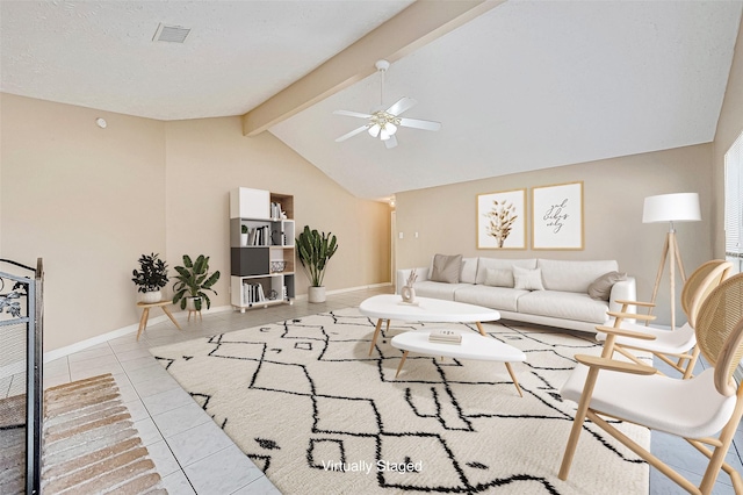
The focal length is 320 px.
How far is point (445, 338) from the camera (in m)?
2.383
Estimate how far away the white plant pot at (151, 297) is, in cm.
375.0
